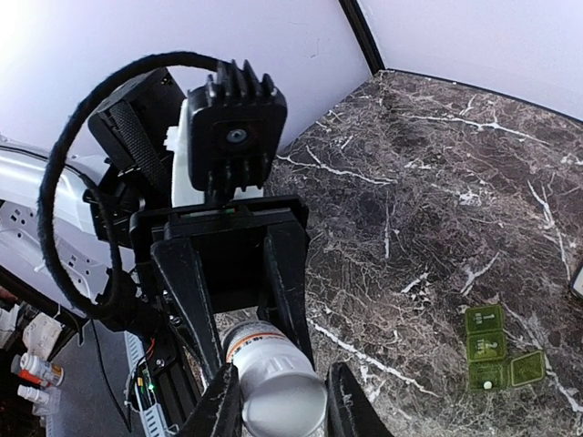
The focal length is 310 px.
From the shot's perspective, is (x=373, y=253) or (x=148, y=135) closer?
(x=148, y=135)

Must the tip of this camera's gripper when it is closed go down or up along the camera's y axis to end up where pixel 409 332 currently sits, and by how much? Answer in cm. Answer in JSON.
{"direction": "down", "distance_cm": 7.4}

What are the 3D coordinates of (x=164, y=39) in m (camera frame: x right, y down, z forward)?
(-0.224, -0.340, 0.495)

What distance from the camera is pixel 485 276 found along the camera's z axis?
0.991 feet

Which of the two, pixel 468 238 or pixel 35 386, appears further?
pixel 35 386

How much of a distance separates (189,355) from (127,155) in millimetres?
351

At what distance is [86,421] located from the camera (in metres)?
0.445

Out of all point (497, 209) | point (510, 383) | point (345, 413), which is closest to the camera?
point (345, 413)

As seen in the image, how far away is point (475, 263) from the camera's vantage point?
31.7 cm

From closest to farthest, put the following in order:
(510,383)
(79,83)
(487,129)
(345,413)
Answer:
(345,413) < (510,383) < (487,129) < (79,83)

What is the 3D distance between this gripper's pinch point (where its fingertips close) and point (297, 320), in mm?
41

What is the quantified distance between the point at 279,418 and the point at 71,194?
0.804 feet

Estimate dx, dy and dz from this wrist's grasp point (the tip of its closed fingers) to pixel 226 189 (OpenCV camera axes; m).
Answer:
(-0.025, -0.065, 0.042)

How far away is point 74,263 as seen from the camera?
37.1 cm

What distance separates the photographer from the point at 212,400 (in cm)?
7.0

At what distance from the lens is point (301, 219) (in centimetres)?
18.3

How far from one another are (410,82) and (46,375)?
1074mm

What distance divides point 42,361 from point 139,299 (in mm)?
385

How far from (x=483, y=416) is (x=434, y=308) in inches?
5.30

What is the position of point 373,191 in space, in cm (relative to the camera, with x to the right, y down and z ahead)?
(14.0, -4.2, 46.6)

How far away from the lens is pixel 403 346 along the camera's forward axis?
30.6 centimetres

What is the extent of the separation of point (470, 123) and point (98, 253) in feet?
2.546

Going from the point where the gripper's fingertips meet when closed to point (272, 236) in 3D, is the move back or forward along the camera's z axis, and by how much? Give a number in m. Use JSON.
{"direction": "forward", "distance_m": 0.063}

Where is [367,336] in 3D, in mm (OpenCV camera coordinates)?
(98, 136, 335)

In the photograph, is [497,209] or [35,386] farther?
[35,386]

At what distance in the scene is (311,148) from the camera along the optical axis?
61.6 cm

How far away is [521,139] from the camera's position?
14.65 inches
